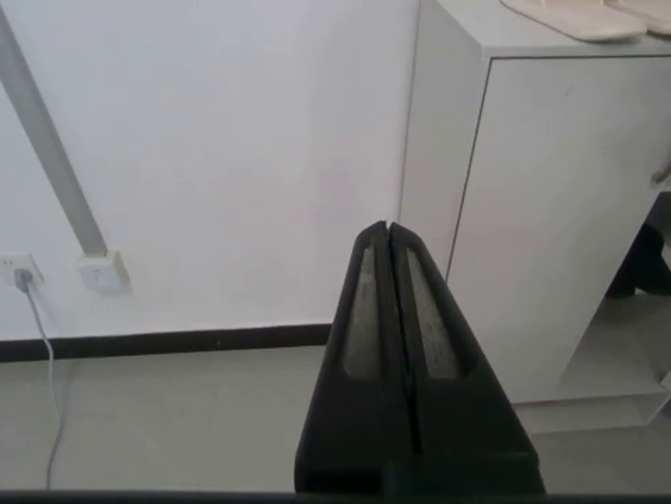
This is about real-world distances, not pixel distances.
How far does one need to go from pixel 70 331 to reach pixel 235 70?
572 mm

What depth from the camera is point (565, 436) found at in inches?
31.36

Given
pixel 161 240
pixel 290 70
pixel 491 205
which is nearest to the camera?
pixel 491 205

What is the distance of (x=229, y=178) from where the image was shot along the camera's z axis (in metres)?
0.68

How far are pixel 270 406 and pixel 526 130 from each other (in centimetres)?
63.8

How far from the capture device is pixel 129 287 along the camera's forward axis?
787 mm

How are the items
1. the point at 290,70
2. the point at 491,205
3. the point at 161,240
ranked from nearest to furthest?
the point at 491,205, the point at 290,70, the point at 161,240

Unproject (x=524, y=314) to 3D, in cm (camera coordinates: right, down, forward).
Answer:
(23.8, 7.8, 56.3)

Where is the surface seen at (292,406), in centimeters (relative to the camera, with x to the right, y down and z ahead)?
(-7.6, 27.8, 82.1)

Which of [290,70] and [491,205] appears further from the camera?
[290,70]

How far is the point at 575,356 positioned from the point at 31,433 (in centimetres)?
94.4

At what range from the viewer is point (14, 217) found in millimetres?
691

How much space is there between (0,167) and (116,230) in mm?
167

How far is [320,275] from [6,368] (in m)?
0.62

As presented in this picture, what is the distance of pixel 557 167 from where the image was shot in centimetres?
42.9

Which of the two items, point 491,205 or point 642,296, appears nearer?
point 491,205

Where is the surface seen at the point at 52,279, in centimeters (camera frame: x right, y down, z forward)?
(-46.8, 4.5, 76.5)

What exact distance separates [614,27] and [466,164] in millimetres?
155

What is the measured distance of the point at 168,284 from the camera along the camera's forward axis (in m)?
0.79

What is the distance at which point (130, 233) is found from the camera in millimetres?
721

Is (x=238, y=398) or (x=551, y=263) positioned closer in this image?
(x=551, y=263)

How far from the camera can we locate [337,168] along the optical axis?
680 mm

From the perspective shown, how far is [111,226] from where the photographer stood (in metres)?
0.71
